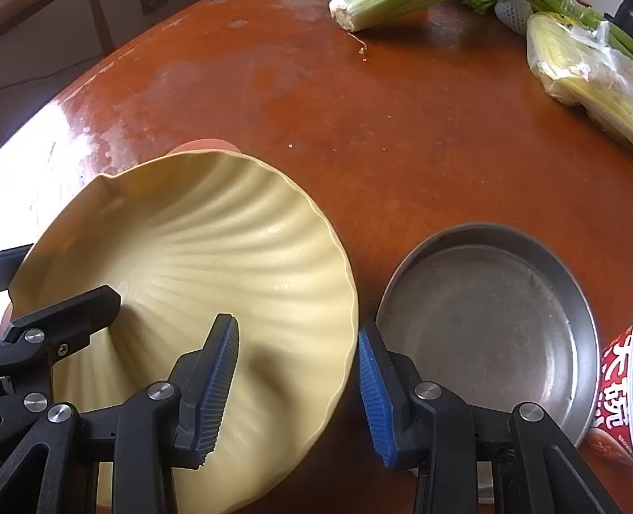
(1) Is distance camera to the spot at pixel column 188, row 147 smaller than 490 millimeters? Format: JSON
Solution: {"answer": true}
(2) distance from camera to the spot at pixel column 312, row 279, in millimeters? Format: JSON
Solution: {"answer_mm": 125}
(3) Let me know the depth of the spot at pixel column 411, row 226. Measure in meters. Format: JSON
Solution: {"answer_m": 0.190}
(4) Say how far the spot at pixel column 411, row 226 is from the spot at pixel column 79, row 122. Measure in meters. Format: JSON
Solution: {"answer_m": 0.247}
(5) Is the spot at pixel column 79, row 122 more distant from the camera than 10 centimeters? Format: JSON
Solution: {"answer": true}
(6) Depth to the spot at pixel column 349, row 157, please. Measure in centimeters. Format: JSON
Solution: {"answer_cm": 20.7}
